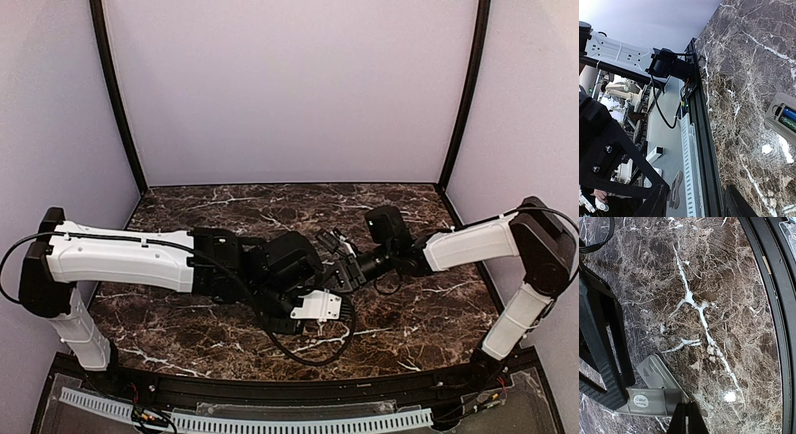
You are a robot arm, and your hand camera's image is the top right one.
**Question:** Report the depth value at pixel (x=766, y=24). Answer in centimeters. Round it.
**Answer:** Close to 27 centimeters.

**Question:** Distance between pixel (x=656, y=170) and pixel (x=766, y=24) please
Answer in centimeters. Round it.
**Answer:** It's about 52 centimeters.

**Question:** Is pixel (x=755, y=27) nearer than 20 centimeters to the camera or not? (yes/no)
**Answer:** no

